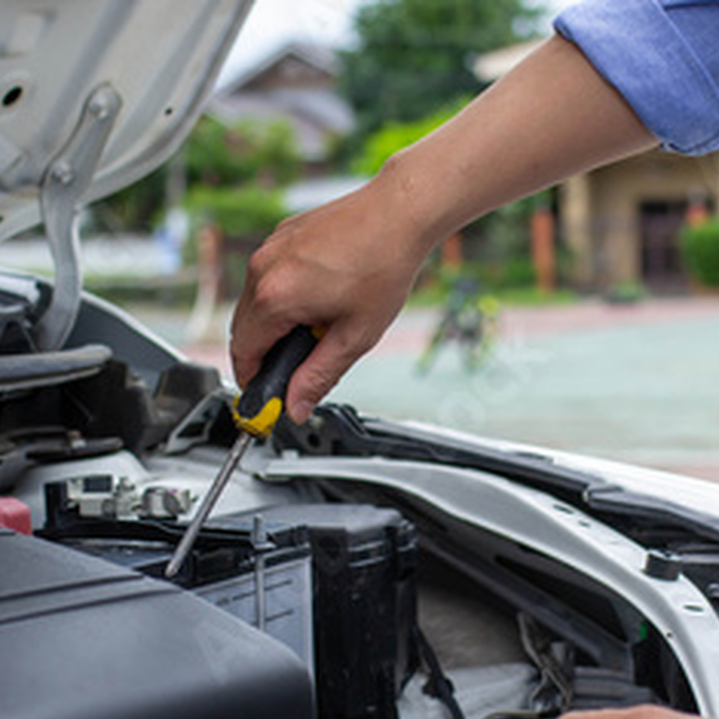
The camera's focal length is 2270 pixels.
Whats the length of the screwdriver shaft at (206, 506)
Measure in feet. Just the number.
0.4
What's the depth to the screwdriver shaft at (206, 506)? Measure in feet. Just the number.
5.1
